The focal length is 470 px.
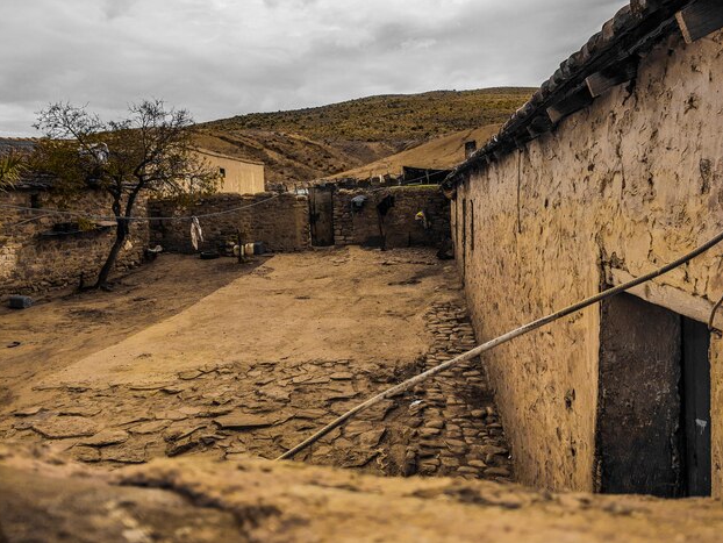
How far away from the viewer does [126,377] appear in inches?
274

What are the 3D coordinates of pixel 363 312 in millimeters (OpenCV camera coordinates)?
(38, 886, 10148)

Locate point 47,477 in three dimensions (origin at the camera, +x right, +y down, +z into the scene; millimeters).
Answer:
(-752, 492, 1110)

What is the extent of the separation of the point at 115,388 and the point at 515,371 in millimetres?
5407

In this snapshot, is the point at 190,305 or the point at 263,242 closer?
the point at 190,305

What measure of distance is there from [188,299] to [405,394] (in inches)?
326

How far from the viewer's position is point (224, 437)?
517cm

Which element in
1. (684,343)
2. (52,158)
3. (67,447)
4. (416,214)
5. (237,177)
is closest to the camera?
(684,343)

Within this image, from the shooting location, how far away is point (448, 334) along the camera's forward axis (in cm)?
844

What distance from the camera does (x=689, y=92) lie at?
177cm

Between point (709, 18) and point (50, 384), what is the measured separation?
818 cm

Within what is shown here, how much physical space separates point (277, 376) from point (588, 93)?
5558 mm

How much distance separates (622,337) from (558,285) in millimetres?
847

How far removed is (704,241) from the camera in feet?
5.49

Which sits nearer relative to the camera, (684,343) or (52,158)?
(684,343)

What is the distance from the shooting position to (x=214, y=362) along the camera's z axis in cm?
749

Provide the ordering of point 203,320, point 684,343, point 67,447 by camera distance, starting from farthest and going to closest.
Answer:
1. point 203,320
2. point 67,447
3. point 684,343

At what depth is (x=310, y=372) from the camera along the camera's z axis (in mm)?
6895

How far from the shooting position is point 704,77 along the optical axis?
1.68 metres

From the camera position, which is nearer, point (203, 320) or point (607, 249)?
point (607, 249)

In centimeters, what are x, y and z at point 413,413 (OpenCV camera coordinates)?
(62, 169, 555)

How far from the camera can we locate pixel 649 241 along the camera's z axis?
2052mm

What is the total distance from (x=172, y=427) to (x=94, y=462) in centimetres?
85
